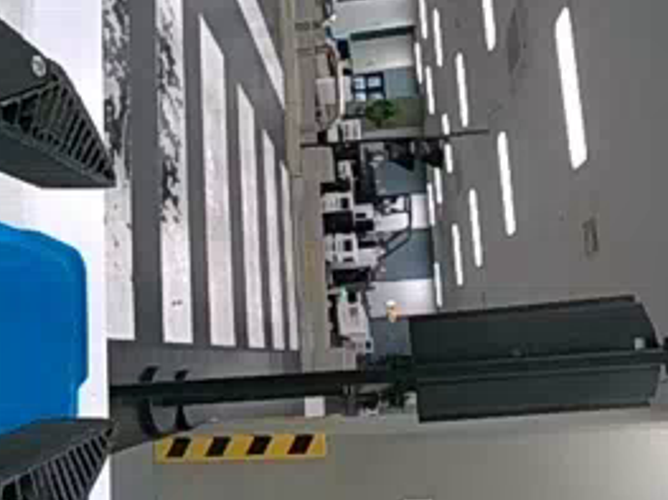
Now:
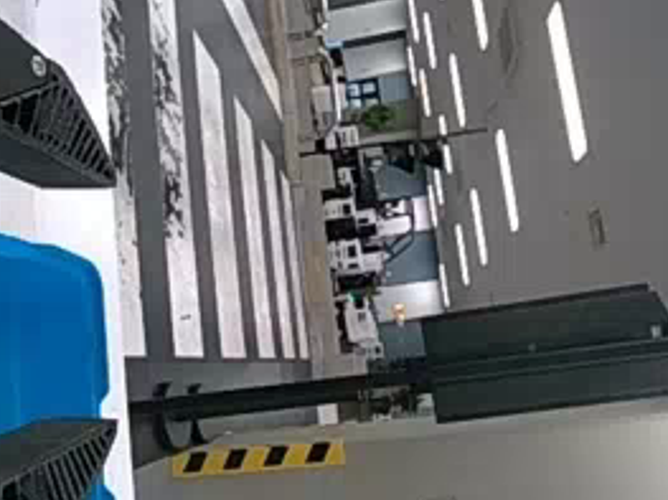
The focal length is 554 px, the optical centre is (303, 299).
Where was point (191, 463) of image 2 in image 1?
[174, 448]
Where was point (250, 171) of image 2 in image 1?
[249, 161]
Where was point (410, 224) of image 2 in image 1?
[407, 221]
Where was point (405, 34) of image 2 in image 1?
[413, 29]
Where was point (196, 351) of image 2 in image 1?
[186, 337]
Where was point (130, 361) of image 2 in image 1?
[119, 344]
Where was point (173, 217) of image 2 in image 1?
[170, 201]
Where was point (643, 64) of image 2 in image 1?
[647, 75]
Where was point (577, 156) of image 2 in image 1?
[576, 163]
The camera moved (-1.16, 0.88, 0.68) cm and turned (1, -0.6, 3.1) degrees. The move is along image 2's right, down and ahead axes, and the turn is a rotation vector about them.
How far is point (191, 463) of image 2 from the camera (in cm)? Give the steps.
Same point in image 1: (174, 448)
Lens distortion: small
With the camera's turn undone = (174, 448) rotated by (-1, 0.6, -3.1) degrees = (188, 465)
Disparity in x = 188 - 191 = -3 px, too small to triangulate
Depth by eye: about 250.4 cm
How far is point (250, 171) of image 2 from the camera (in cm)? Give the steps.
Same point in image 1: (249, 161)
Lens distortion: small
With the camera's turn undone = (249, 161) rotated by (-1, 0.6, -3.1) degrees = (248, 174)
Disparity in y = 174 - 171 = 3 px, too small to triangulate
Depth by eye: about 475.9 cm
